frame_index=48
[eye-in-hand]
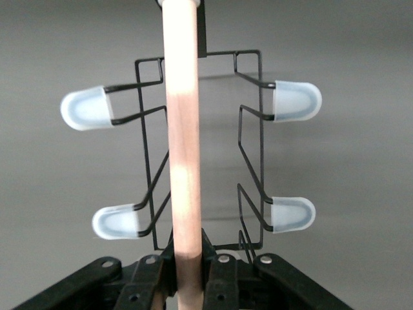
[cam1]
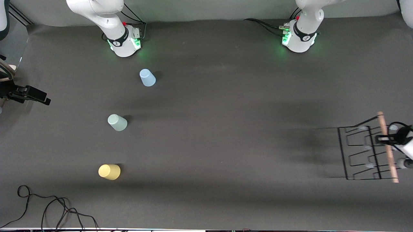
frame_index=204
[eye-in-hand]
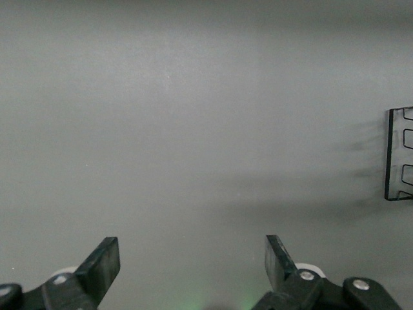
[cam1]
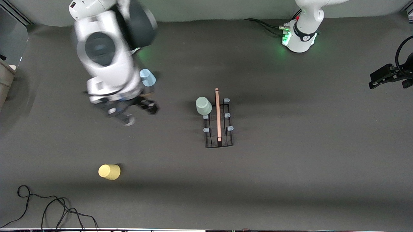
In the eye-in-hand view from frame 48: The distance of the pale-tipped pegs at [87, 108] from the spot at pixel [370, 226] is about 47.7 cm.
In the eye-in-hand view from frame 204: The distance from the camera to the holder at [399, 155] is 60.3 cm.
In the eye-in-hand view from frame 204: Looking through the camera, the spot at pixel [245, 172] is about 62.0 cm away.
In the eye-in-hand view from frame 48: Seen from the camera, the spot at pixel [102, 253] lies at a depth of 47.1 cm.
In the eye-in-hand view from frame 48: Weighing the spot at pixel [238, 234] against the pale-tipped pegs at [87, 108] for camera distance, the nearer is the pale-tipped pegs at [87, 108].
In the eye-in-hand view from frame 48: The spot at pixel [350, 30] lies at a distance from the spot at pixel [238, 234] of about 36.5 cm.
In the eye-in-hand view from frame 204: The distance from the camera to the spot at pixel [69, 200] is 64.6 cm.
